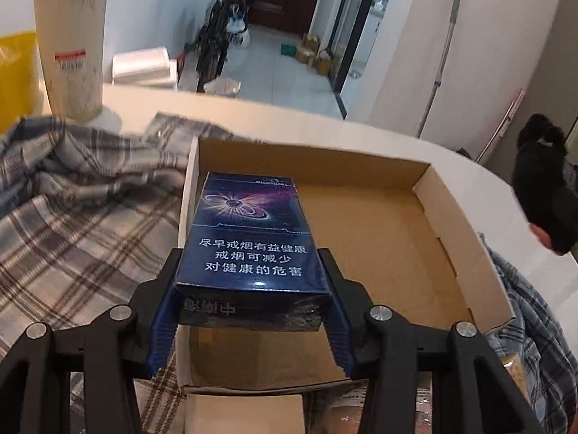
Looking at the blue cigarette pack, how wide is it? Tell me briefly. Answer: 0.047 m, roughly.
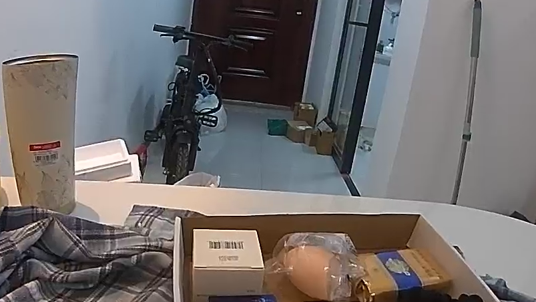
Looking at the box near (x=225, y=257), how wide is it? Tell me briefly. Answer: 0.052 m, roughly.
